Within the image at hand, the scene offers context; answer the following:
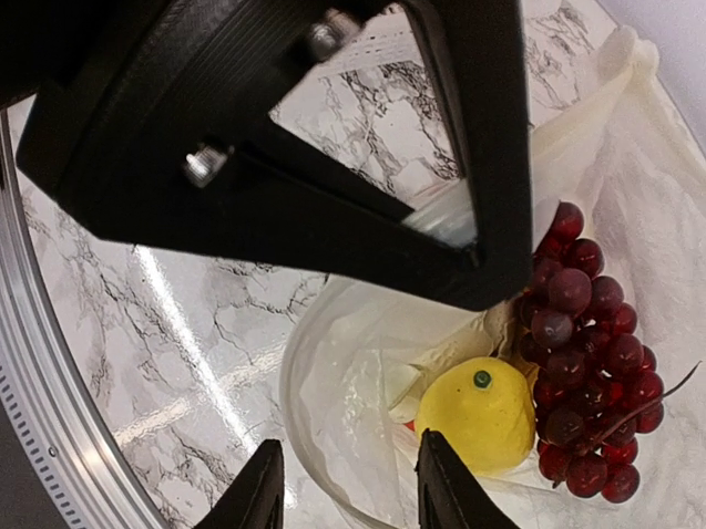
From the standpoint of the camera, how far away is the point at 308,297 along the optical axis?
0.293m

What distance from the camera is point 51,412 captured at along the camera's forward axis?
10.93 inches

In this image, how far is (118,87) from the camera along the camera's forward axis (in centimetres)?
3.2

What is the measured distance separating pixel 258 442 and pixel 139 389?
0.375 feet

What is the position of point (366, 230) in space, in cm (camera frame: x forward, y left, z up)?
(6.2, -0.2, 0.5)

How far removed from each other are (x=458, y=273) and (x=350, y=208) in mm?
25

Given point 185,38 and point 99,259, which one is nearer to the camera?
point 185,38

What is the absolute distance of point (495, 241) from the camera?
0.211ft

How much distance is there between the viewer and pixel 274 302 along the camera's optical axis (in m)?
0.292

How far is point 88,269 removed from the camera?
29.3cm

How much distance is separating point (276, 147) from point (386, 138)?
255mm

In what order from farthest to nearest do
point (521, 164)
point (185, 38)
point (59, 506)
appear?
point (59, 506), point (521, 164), point (185, 38)

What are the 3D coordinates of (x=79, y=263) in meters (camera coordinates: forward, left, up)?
(0.293, 0.254, 0.000)

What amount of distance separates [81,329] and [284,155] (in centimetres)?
33.2

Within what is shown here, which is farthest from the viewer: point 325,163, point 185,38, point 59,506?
point 59,506

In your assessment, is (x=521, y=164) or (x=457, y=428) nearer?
(x=521, y=164)

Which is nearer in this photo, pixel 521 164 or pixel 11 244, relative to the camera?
pixel 521 164

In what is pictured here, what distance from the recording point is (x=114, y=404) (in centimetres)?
28.1

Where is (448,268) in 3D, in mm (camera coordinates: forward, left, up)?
(69, -17, -1)

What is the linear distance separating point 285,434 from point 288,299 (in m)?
0.110

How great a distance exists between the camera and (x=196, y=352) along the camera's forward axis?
287 mm

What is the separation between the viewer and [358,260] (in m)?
0.064

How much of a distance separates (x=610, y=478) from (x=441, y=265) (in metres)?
0.149
